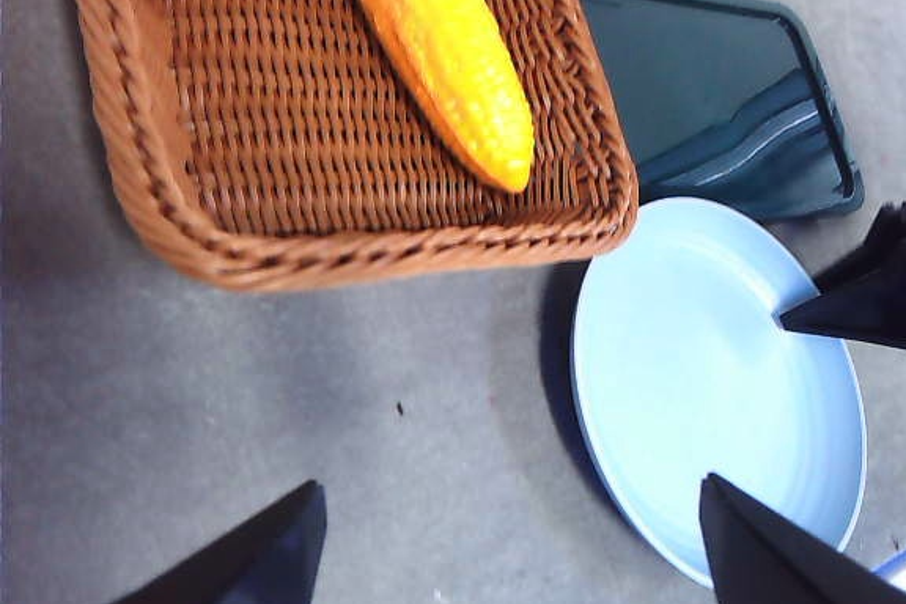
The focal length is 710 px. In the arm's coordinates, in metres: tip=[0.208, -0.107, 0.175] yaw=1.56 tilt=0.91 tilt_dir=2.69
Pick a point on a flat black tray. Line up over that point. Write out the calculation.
Flat black tray: at (707, 88)
Spot straight below the gripper: (296, 582)
Error right in the picture: about 0.221 m
Error up in the picture: about 0.309 m
Picture right, in the arm's axes = (cos(yaw), sin(yaw)) = (cos(1.56), sin(1.56)) = (0.011, 1.000)
Picture up, in the arm's axes = (-sin(yaw), cos(yaw)) = (-1.000, 0.011)
Move = error right * picture right + error up * picture up = 0.221 * (0.011, 1.000) + 0.309 * (-1.000, 0.011) = (-0.307, 0.224) m
New position = tip + move = (0.208, -0.107) + (-0.307, 0.224) = (-0.099, 0.117) m
Distance to move = sqrt((-0.307)^2 + 0.224^2) = 0.380 m
Lined up already (within 0.02 m)? 0.380 >= 0.02, so no
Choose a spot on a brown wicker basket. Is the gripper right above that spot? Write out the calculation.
Brown wicker basket: at (236, 246)
Spot straight below the gripper: (296, 582)
Error right in the picture: about -0.045 m
Error up in the picture: about 0.085 m
Picture right, in the arm's axes = (cos(yaw), sin(yaw)) = (cos(1.56), sin(1.56)) = (0.011, 1.000)
Picture up, in the arm's axes = (-sin(yaw), cos(yaw)) = (-1.000, 0.011)
Move = error right * picture right + error up * picture up = -0.045 * (0.011, 1.000) + 0.085 * (-1.000, 0.011) = (-0.085, -0.044) m
New position = tip + move = (0.208, -0.107) + (-0.085, -0.044) = (0.123, -0.151) m
Distance to move = sqrt((-0.085)^2 + (-0.044)^2) = 0.096 m
Lined up (within 0.02 m)? 0.096 >= 0.02, so no
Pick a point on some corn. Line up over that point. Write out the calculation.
Corn: at (439, 49)
Spot straight below the gripper: (296, 582)
Error right in the picture: about 0.018 m
Error up in the picture: about 0.201 m
Picture right, in the arm's axes = (cos(yaw), sin(yaw)) = (cos(1.56), sin(1.56)) = (0.011, 1.000)
Picture up, in the arm's axes = (-sin(yaw), cos(yaw)) = (-1.000, 0.011)
Move = error right * picture right + error up * picture up = 0.018 * (0.011, 1.000) + 0.201 * (-1.000, 0.011) = (-0.201, 0.020) m
New position = tip + move = (0.208, -0.107) + (-0.201, 0.020) = (0.007, -0.087) m
Distance to move = sqrt((-0.201)^2 + 0.020^2) = 0.202 m
Lined up already (within 0.02 m)? 0.202 >= 0.02, so no
